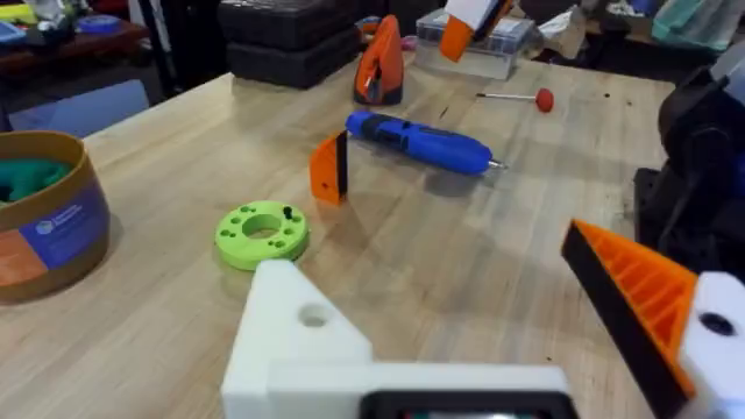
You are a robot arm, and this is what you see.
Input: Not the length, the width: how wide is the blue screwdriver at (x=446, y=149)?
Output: 4.2 cm
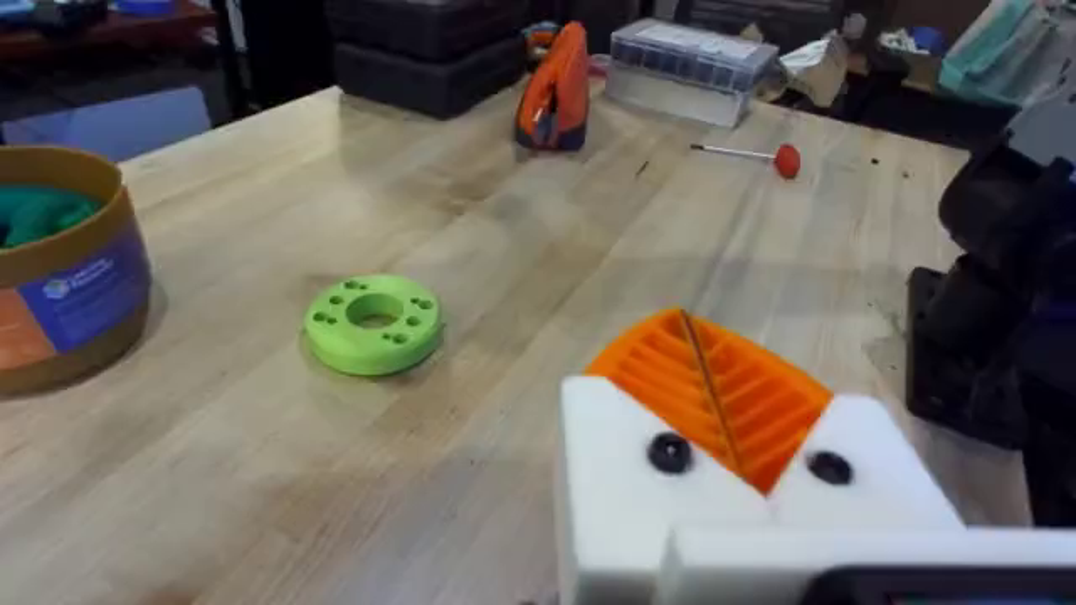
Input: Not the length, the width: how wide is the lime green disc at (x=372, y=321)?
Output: 8.7 cm
